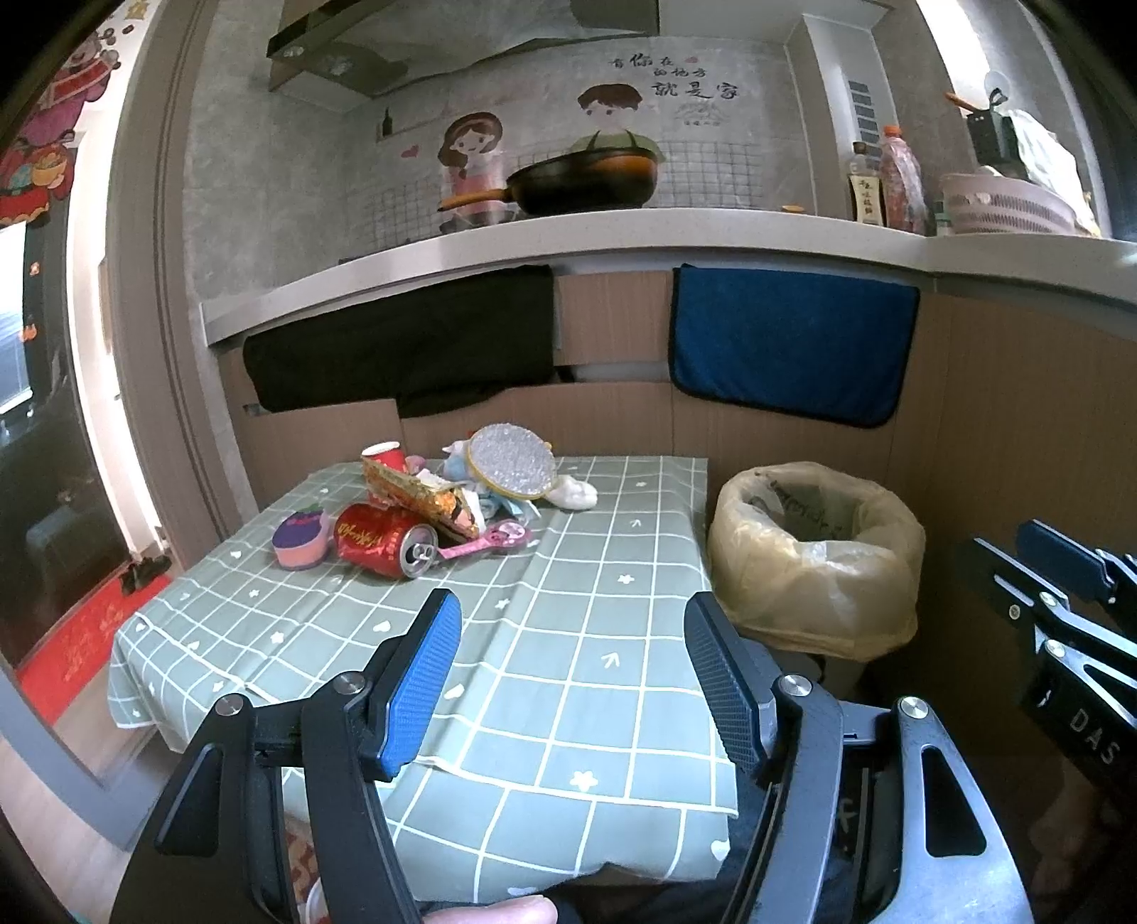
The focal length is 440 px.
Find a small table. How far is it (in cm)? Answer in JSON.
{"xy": [569, 640], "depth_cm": 30.8}
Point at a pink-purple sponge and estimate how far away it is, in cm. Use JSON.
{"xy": [303, 544], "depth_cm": 40.0}
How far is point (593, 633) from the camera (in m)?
0.32
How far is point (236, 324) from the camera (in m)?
0.65
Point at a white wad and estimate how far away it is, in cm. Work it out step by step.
Position in the image: (576, 492)
Opposite edges: (550, 486), (596, 504)
Apparent size = sqrt((596 - 550)**2 + (504 - 486)**2) = 49 px
Actual size ~ 5.6 cm
Distance = focal length * actual size / apparent size = 440 * 5.6 / 49 = 50.3 cm
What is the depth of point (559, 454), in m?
0.66
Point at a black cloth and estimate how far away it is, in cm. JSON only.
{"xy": [399, 349], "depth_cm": 62.9}
